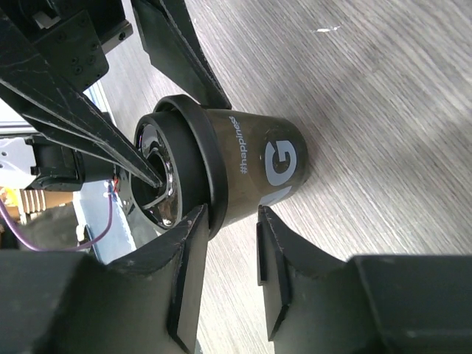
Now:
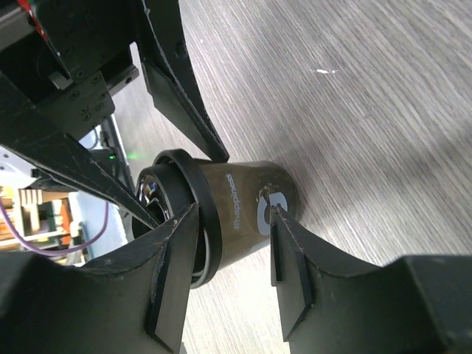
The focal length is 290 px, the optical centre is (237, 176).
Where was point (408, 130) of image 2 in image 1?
[420, 78]
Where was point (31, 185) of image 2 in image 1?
[32, 185]
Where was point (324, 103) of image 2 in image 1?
[328, 64]
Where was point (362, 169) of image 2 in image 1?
[373, 128]
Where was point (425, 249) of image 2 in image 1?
[447, 204]
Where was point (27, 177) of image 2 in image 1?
[27, 175]
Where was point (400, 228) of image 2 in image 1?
[418, 186]
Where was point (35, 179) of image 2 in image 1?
[35, 177]
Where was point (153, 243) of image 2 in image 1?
on the gripper
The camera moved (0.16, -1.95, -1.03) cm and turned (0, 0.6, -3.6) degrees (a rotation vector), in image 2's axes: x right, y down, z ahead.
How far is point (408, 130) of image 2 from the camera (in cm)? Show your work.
Match in image 1: (420, 78)
Lens distortion: small
Corrected for the turn = (420, 78) rotated by (0, -0.6, 3.6) degrees = (422, 90)
Disparity in y = 90 - 130 = -40 px
Pixels from centre = 90 - 176 = -86 px
Depth = (focal length · move down - pixels from centre · move ahead) / disparity = (290 · (-1.95) - (-86) · (-1.03)) / (-40) = (-565.5 - 88.58) / (-40) = -654.08 / (-40) = 16.4 cm
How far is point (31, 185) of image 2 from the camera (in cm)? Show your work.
Match in image 1: (32, 185)
Lens distortion: small
Corrected for the turn = (32, 185) rotated by (0, -0.6, 3.6) degrees = (27, 172)
Disparity in y = 172 - 185 = -13 px
Pixels from centre = 172 - 176 = -4 px
Depth = (focal length · move down - pixels from centre · move ahead) / disparity = (290 · (-1.95) - (-4) · (-1.03)) / (-13) = (-565.5 - 4.12) / (-13) = -569.62 / (-13) = 43.8 cm
